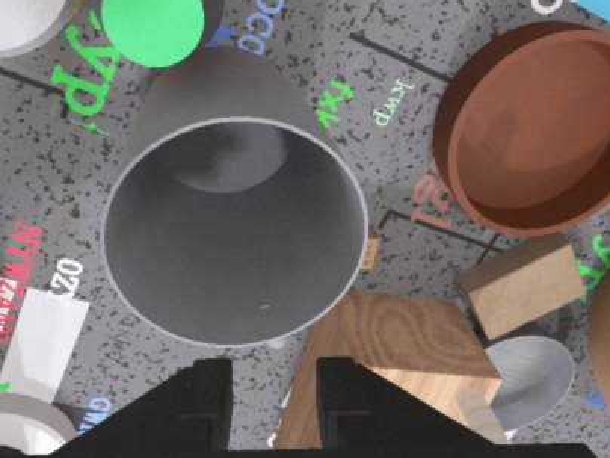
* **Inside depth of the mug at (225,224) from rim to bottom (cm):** 11.9 cm
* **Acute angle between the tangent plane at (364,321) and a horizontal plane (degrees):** 90 degrees
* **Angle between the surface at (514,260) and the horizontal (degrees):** 89 degrees
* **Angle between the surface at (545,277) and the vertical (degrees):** 90 degrees
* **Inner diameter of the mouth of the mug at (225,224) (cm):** 9.2 cm
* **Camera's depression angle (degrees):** 58 degrees
